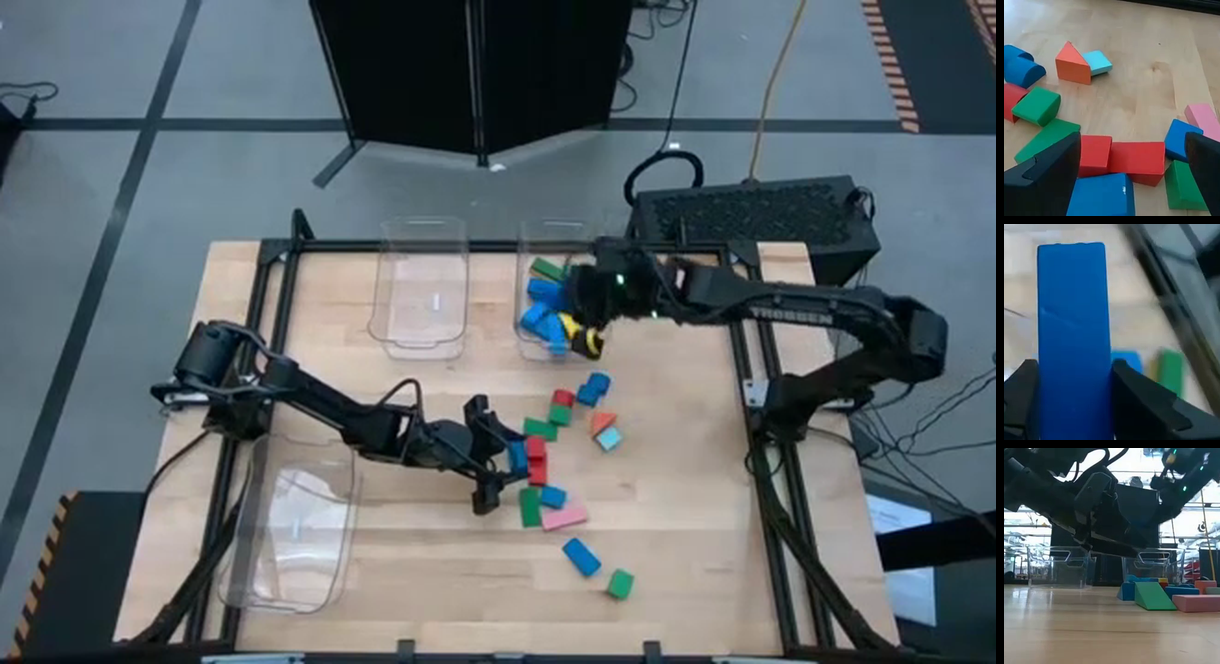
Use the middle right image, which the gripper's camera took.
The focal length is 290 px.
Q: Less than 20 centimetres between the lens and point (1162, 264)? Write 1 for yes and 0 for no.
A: 0
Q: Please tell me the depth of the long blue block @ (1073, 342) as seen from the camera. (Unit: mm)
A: About 100 millimetres.
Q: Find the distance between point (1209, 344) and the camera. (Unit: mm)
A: About 362 millimetres.
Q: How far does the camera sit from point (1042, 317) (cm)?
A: About 9.9 centimetres.
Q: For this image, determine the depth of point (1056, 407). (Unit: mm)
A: About 97 millimetres.
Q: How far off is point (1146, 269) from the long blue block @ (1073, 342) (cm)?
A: About 31.7 centimetres.
